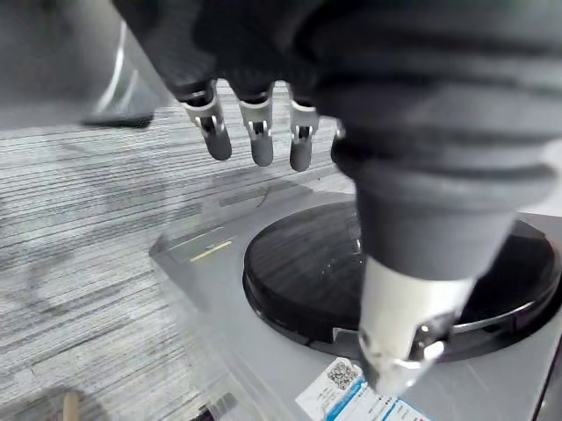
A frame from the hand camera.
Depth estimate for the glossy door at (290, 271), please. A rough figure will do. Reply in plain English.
Somewhere near 15 in.
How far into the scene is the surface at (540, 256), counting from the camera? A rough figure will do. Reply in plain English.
It's 13 in away.
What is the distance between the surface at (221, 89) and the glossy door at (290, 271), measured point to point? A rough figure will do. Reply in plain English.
Best guess: 20 in.
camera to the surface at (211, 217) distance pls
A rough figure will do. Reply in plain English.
Its depth is about 28 in.
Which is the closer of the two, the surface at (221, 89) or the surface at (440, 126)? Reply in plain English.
Closer: the surface at (440, 126)
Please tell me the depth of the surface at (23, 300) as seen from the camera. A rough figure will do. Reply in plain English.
19 in or so.
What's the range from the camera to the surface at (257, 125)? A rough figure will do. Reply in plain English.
Roughly 7 in from the viewpoint.
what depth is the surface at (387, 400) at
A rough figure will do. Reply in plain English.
It's 8 in away.
